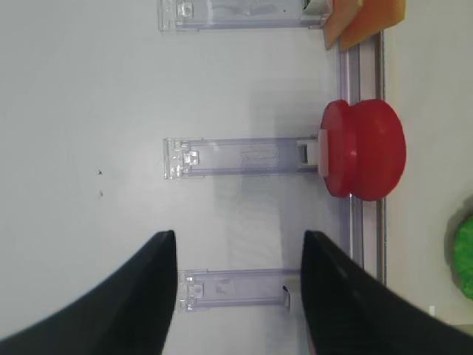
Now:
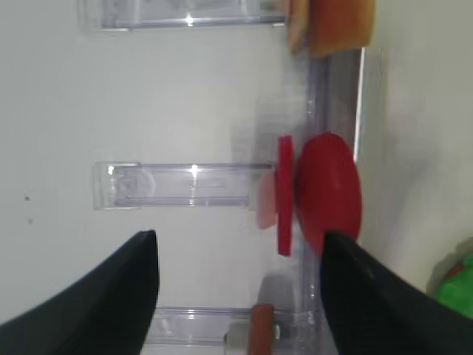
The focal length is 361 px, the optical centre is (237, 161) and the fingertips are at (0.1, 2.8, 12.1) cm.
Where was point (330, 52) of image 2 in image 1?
[364, 39]
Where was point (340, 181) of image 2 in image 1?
[389, 130]
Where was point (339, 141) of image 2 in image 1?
[383, 103]
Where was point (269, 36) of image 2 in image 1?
[307, 36]
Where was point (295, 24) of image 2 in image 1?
[337, 21]
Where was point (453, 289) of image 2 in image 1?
[467, 234]
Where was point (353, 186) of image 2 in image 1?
[400, 136]
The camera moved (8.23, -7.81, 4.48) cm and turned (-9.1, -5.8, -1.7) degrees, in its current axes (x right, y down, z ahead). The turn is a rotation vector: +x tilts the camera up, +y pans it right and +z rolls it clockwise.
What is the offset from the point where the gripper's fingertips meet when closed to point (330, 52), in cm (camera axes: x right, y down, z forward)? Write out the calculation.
Match in image 1: (364, 39)
Lens distortion: small
With the camera's turn undone = (364, 39) rotated by (9.1, 5.8, 1.7) degrees = (423, -32)
Shift in x = 423 - 330 = 93 px
Pixels from centre = 423 - 237 = 186 px
Depth = (focal length * move right - pixels from centre * move ahead) / shift = (361 * 8.23 - 186 * 4.48) / 93 = (2971.03 - 833.28) / 93 = 2137.75 / 93 = 23.0 cm
Right of the camera = (x - centre x) * depth / focal length = (330 - 237) * 23.0 / 361 = 5.9 cm
Down from the camera = (y - centre y) * depth / focal length = (52 - 161) * 23.0 / 361 = -6.9 cm
Offset = (right, down, depth) - fingertips = (5.9, -6.9, 23.0) - (0.1, 2.8, 12.1) = (5.8, -9.7, 10.9) cm
Would closing now pinch that exact spot? no
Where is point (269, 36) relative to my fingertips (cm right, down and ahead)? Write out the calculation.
Match in image 1: (307, 36)
Lens distortion: small
With the camera's turn undone = (307, 36) rotated by (9.1, 5.8, 1.7) degrees = (358, -34)
Shift in x = 358 - 269 = 89 px
Pixels from centre = 358 - 237 = 121 px
Depth = (focal length * move right - pixels from centre * move ahead) / shift = (361 * 8.23 - 121 * 4.48) / 89 = (2971.03 - 542.08) / 89 = 2428.95 / 89 = 27.3 cm
Right of the camera ~ 2.4 cm
Down from the camera ~ -9.3 cm
Offset = (right, down, depth) - fingertips = (2.4, -9.3, 27.3) - (0.1, 2.8, 12.1) = (2.3, -12.1, 15.2) cm
Would closing now pinch that exact spot? no
